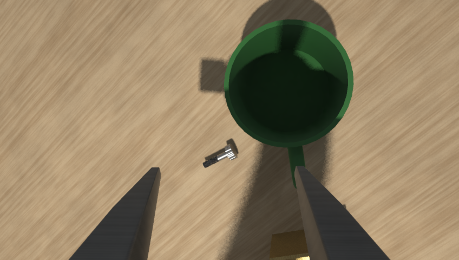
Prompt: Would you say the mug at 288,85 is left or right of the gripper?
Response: The mug at 288,85? right.

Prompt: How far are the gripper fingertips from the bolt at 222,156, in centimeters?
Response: Approximately 12.0 cm.

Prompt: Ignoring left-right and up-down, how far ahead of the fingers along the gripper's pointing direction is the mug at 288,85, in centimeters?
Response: Estimated 11.9 cm.

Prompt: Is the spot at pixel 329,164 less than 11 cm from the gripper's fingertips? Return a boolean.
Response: false

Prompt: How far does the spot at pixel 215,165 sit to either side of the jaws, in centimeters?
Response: Around 1.2 cm to the left.

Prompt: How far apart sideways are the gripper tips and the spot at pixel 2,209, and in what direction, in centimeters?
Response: Something like 26.2 cm to the left.

